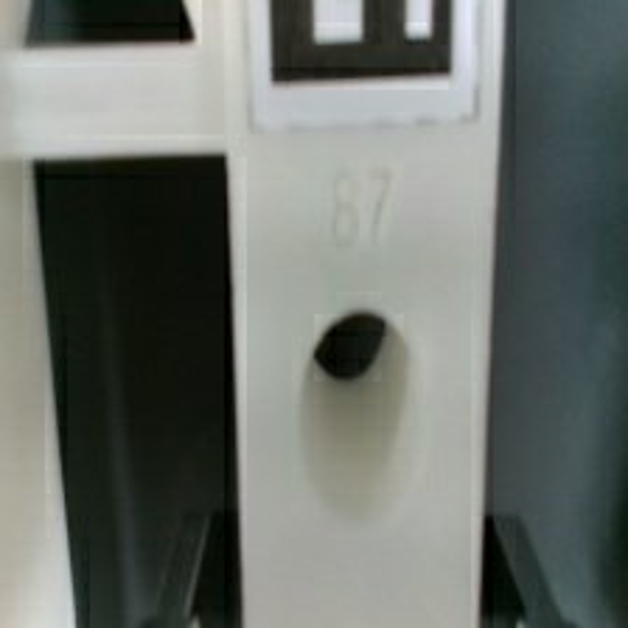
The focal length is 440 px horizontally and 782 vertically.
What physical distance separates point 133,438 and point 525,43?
101 mm

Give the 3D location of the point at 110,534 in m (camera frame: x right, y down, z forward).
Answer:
(-0.052, 0.032, 0.112)

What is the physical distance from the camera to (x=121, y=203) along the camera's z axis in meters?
0.100

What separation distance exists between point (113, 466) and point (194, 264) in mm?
36

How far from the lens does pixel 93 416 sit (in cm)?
10.7

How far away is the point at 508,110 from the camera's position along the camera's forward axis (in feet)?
0.305

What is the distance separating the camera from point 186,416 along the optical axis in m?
0.107

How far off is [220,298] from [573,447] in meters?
0.084

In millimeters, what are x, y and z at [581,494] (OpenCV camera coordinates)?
(62, 24, 104)

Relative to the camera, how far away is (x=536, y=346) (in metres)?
0.100

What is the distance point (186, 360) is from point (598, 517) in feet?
0.326

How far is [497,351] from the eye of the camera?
10.0 cm

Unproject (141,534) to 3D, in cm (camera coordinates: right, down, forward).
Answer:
(-4.4, 3.2, 11.2)

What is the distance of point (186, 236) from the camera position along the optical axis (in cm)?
10.0

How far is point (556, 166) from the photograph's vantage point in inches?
3.70

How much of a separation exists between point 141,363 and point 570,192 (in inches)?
3.87

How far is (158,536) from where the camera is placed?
0.111 metres

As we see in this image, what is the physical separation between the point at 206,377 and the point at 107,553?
1.49 inches
